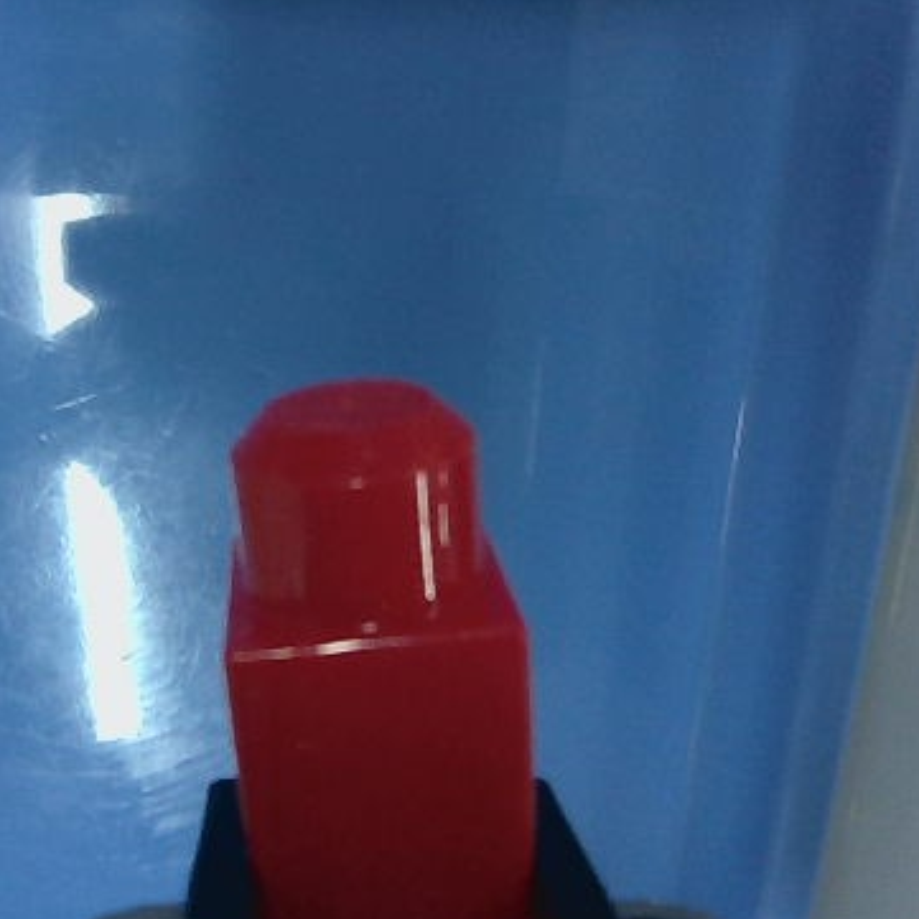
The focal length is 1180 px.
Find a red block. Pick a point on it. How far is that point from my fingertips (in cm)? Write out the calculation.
Where the fingertips would meet: at (378, 850), depth ~ 16.0 cm
Red block: at (378, 640), depth ~ 11.7 cm
Ahead = object depth - fingertip depth = 11.7 - 16.0 = -4.3 cm
Right of the fingertips ~ -0.3 cm
Down from the fingertips ~ -3.6 cm
Straight-line distance = sqrt(ahead**2 + right**2 + down**2) = sqrt((-4.3)**2 + (-0.3)**2 + (-3.6)**2) = 5.6 cm
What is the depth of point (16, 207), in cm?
25.7
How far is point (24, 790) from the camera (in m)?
0.300
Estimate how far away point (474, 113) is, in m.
0.260
